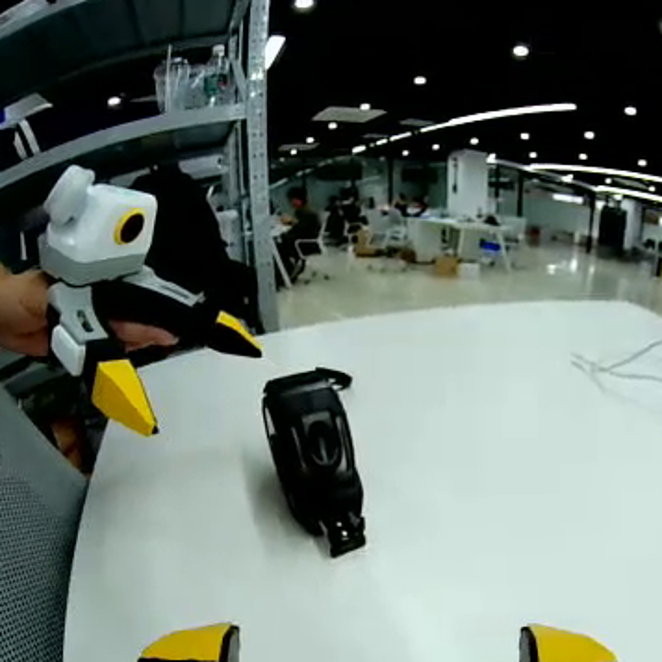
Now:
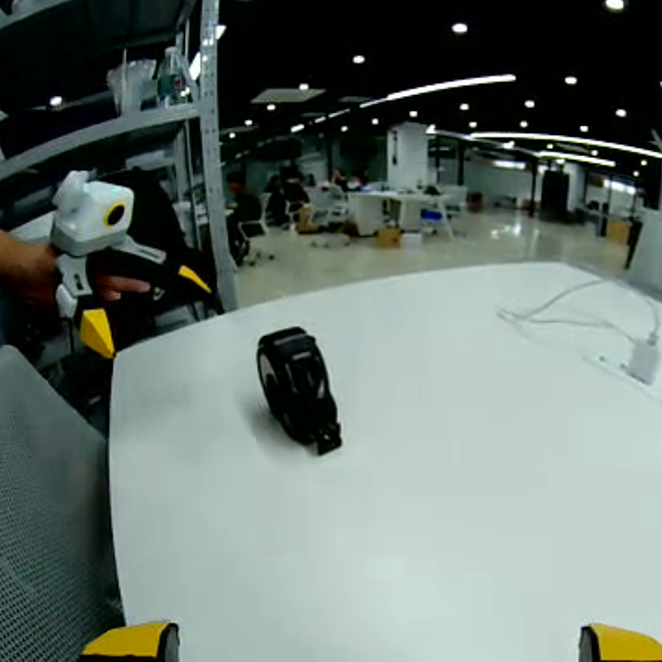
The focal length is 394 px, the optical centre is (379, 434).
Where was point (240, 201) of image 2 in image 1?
[299, 218]
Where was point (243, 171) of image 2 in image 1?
[304, 188]
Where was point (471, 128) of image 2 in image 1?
[531, 159]
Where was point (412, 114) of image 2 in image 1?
[473, 141]
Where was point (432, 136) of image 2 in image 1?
[493, 165]
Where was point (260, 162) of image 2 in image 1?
[321, 181]
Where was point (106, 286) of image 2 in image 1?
moved
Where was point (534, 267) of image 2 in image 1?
[599, 308]
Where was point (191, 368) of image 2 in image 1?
[196, 405]
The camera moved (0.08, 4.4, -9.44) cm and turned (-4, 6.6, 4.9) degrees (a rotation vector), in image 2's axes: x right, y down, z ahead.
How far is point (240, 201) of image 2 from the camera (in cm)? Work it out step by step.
In image 1: (299, 218)
Lens distortion: too large to triangulate
Estimated depth: about 393.6 cm
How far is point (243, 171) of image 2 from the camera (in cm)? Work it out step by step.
In image 1: (304, 188)
Lens distortion: too large to triangulate
Estimated depth: about 446.0 cm
